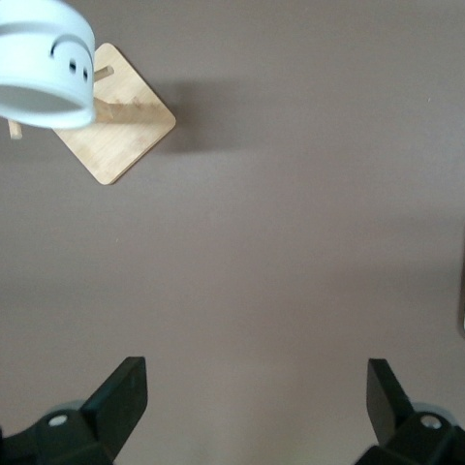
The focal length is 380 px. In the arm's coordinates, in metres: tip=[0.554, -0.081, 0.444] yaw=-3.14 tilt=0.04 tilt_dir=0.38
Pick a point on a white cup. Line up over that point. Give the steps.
White cup: at (37, 43)
Spot straight below the gripper: (284, 246)
Error right in the picture ~ -0.183 m
Error up in the picture ~ 0.204 m
Picture right, in the arm's axes = (cos(yaw), sin(yaw)) = (cos(-3.14), sin(-3.14)) = (-1.000, -0.002)
Picture up, in the arm's axes = (-sin(yaw), cos(yaw)) = (0.002, -1.000)
Move = error right * picture right + error up * picture up = -0.183 * (-1.000, -0.002) + 0.204 * (0.002, -1.000) = (0.183, -0.204) m
New position = tip + move = (0.554, -0.081) + (0.183, -0.204) = (0.737, -0.285) m
Length of the move = sqrt(0.183**2 + (-0.204)**2) = 0.274 m
Lined up already (within 0.02 m)? 0.274 >= 0.02, so no
